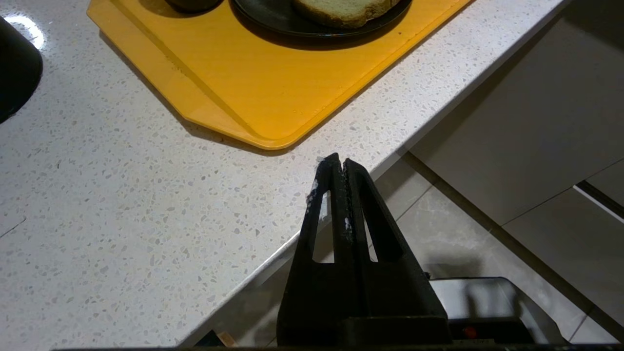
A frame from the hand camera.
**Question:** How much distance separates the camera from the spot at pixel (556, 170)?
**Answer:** Roughly 0.706m from the viewpoint.

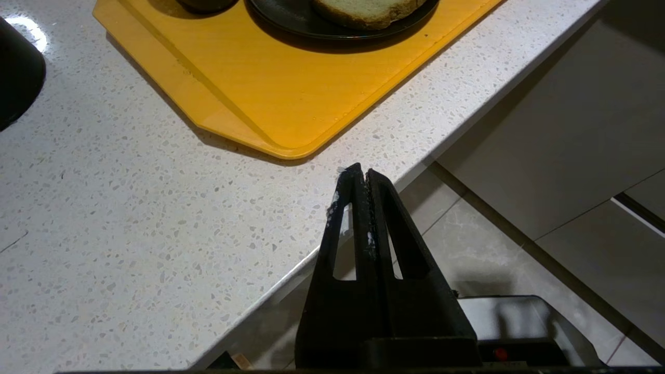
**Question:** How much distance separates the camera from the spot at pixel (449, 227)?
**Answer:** Roughly 1.118m from the viewpoint.

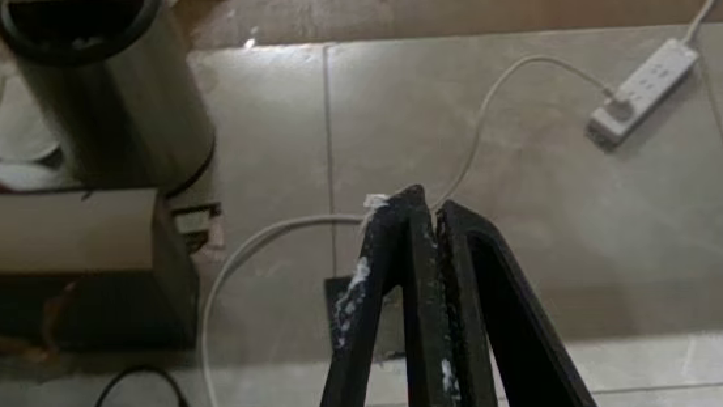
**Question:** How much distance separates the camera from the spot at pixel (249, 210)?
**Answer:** Roughly 1.259m from the viewpoint.

